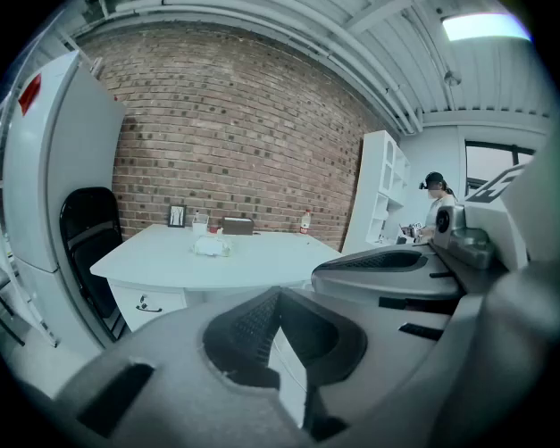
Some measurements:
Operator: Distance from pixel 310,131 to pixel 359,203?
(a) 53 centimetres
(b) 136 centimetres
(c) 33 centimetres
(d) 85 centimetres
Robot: d
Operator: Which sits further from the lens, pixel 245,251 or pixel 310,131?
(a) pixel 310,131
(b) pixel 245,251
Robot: a
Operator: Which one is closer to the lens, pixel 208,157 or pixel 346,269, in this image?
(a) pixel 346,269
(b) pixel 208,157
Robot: a
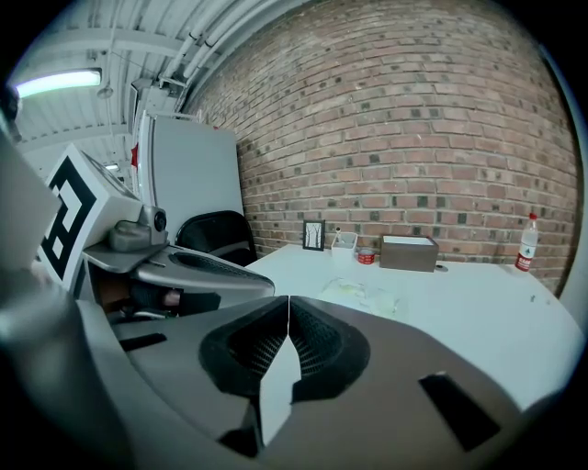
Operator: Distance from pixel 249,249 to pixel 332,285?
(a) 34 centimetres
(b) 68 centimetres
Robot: b
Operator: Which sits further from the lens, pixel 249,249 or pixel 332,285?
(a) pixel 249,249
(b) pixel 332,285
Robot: a
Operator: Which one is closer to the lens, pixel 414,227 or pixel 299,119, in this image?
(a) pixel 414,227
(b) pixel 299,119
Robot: a
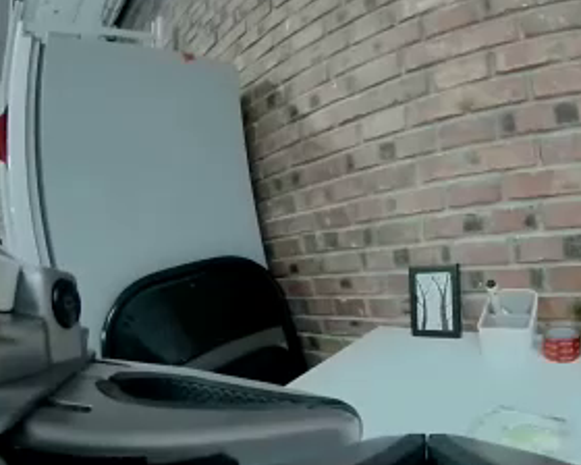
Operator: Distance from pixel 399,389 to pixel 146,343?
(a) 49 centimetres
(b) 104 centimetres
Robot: a
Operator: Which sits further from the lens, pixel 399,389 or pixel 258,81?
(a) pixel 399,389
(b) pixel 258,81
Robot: b
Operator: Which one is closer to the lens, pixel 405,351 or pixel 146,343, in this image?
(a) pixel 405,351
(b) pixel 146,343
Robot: a
